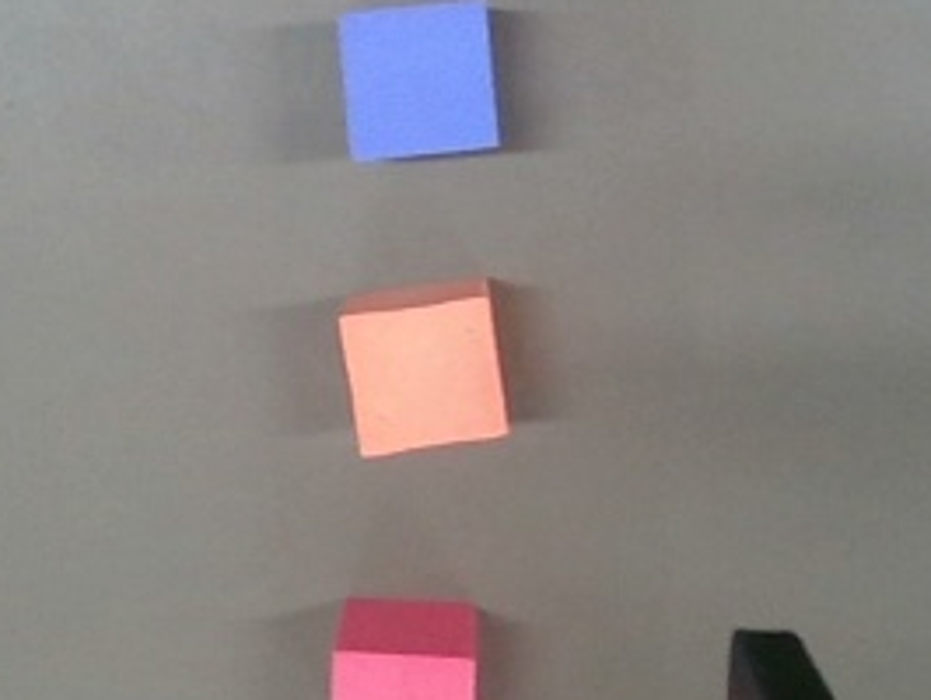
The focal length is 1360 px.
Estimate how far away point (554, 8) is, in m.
0.606
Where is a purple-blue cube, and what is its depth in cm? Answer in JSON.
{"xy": [421, 78], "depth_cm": 55.2}
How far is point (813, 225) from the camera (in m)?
0.611
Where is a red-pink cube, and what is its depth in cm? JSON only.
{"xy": [404, 698], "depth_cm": 57.5}
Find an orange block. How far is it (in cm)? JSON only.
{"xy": [428, 372], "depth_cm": 54.4}
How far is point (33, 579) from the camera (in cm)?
63.6
